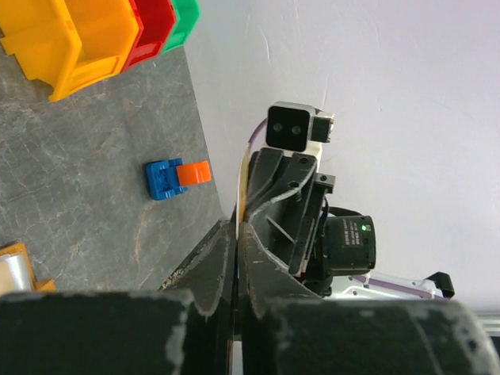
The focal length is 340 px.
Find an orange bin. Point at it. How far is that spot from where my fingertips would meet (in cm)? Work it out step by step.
Where the fingertips would meet: pixel (237, 231), depth ≈ 14.9 cm
Orange bin: pixel (71, 35), depth ≈ 28.9 cm
Forward = object depth − fingertip depth = 28.9 − 14.9 = 14.0 cm
Right of the fingertips ≈ -14.3 cm
Down from the fingertips ≈ -14.9 cm
Distance = √(forward² + right² + down²) = √(14.0² + (-14.3)² + (-14.9)²) = 24.9 cm
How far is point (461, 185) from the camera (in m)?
0.686
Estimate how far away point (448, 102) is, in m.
0.645
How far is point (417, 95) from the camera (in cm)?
65.5
